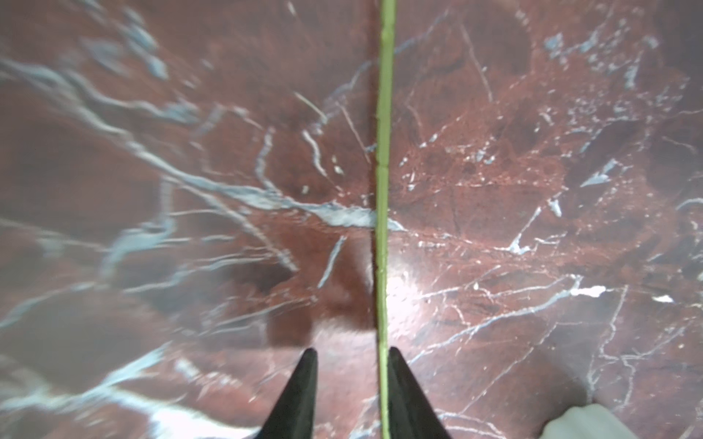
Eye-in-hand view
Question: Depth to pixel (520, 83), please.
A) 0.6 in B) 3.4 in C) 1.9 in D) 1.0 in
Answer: B) 3.4 in

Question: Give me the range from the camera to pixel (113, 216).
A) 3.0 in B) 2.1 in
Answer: A) 3.0 in

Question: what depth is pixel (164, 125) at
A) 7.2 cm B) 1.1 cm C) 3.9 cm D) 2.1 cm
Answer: A) 7.2 cm

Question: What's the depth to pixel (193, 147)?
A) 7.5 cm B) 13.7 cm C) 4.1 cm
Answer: A) 7.5 cm

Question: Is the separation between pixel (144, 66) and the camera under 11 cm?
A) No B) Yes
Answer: B) Yes

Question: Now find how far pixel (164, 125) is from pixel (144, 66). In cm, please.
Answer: 1.4 cm

